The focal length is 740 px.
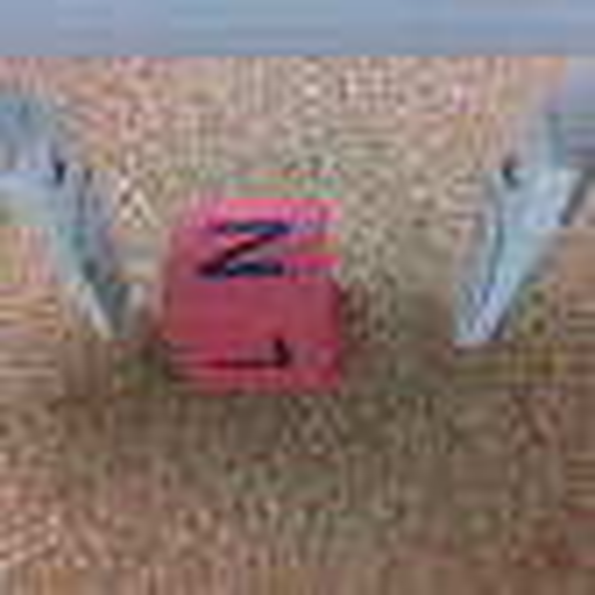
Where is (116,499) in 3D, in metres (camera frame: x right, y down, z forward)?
(-0.043, 0.046, 0.172)

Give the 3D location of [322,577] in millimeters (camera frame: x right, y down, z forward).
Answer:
(4, 59, 157)

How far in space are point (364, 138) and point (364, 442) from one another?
104 millimetres

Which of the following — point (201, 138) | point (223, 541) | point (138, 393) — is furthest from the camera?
point (201, 138)

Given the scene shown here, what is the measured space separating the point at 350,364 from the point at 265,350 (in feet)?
0.09

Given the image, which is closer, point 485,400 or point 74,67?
point 485,400

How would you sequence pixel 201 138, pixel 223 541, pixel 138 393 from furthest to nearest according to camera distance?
pixel 201 138 > pixel 138 393 > pixel 223 541

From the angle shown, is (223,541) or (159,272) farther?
(159,272)

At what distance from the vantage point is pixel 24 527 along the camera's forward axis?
0.556 ft

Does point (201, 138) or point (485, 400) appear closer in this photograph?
point (485, 400)

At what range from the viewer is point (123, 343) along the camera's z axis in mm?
197

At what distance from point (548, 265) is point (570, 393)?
0.04m

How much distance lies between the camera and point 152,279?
0.686 feet

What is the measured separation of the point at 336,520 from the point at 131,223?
0.11m

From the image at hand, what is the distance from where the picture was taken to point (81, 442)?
0.18 metres

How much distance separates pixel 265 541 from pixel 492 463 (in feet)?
0.18

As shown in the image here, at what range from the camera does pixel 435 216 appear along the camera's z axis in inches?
8.44

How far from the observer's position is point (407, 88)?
24.7 cm

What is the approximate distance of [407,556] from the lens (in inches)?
6.25

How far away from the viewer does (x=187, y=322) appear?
6.35 inches

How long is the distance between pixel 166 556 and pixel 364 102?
154 millimetres

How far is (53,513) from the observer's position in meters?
0.17

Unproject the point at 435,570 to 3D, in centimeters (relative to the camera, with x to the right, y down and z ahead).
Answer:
(2.7, 5.7, 15.6)
